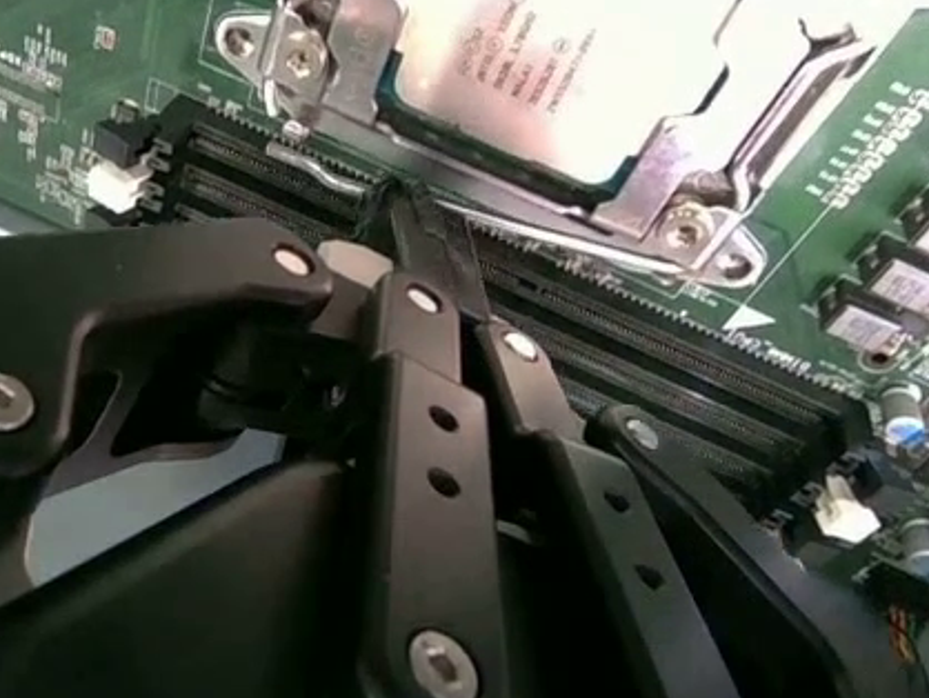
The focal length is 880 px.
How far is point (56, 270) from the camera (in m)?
0.091
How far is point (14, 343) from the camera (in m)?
0.079
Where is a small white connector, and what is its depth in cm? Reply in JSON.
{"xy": [841, 519], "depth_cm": 15.9}
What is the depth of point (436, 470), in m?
0.087
